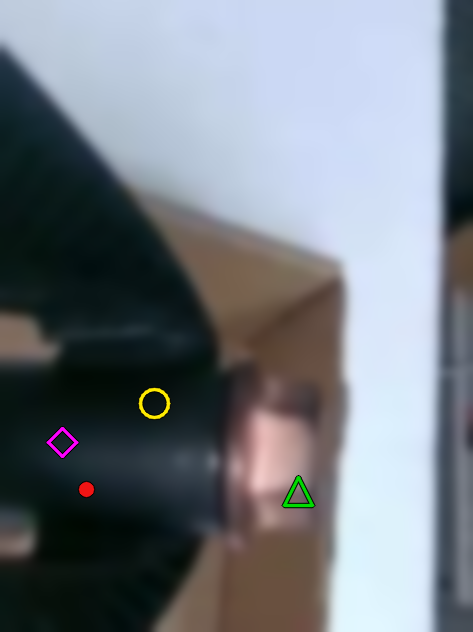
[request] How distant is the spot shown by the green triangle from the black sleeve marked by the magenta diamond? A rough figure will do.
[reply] 3 centimetres
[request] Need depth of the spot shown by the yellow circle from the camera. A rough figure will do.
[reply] 12 centimetres
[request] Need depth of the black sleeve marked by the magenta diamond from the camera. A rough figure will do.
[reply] 13 centimetres
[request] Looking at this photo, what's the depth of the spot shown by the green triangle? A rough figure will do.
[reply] 12 centimetres
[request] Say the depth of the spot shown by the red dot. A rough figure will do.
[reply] 13 centimetres
